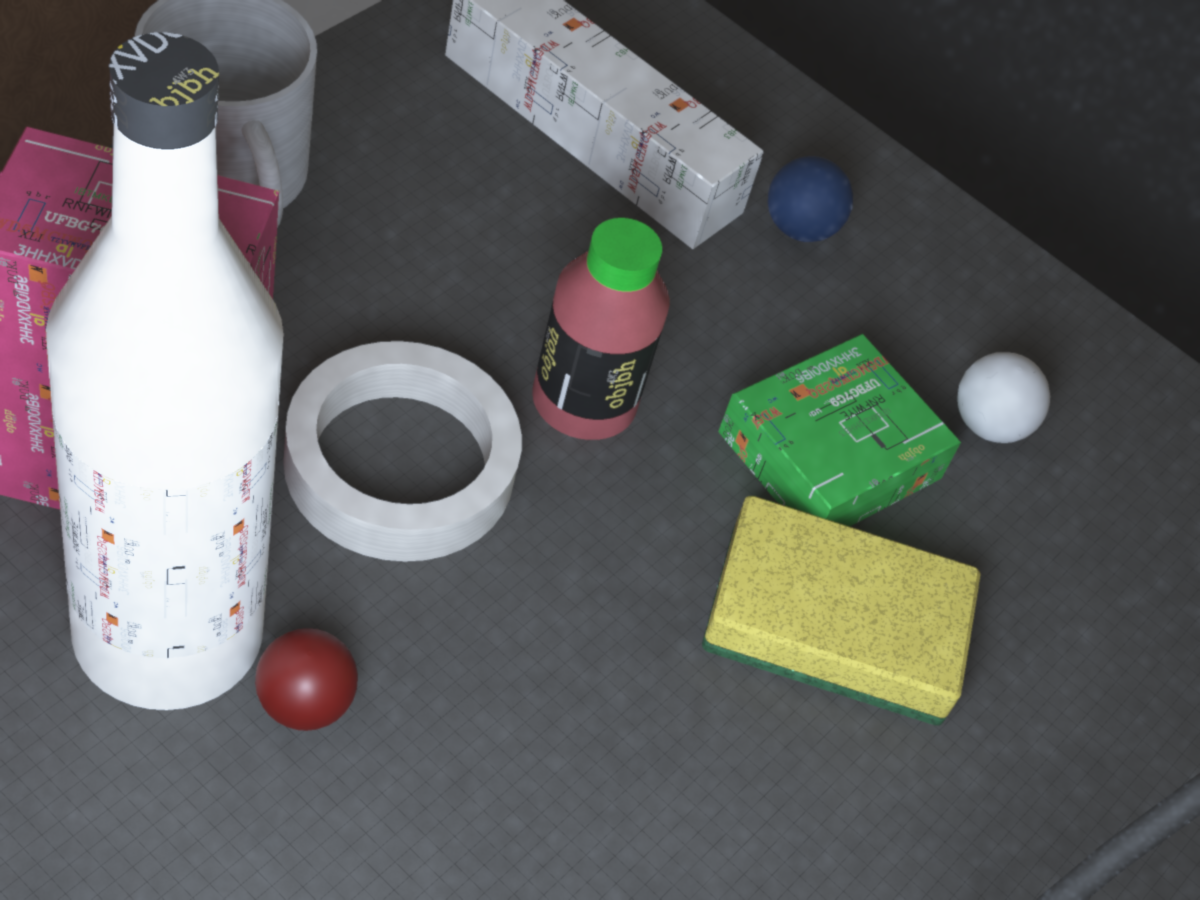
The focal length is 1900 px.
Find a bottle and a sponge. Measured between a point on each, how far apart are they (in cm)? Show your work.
Bottle: pixel (602, 333), depth ≈ 80.9 cm
Sponge: pixel (844, 611), depth ≈ 80.3 cm
Offset in the image plane ≈ 15.6 cm
Depth offset = 80.9 - 80.3 = 0.6 cm
Total distance = √(offset in the image plane² + depth offset²) = √(15.6² + 0.6²) = 15.6 cm
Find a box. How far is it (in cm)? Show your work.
Location: (608, 111)
Opposite edges: (566, 148), (636, 55)
Size in pixels = √((636 - 566)² + (148 - 55)²) = 116 px
Physical size ≈ 5.9 cm
Distance = focal length × physical size / size in pixels = 1900 × 5.9 / 116 = 96.6 cm
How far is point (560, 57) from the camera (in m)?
0.950
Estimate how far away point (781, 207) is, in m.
0.943
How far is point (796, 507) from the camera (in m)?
0.852
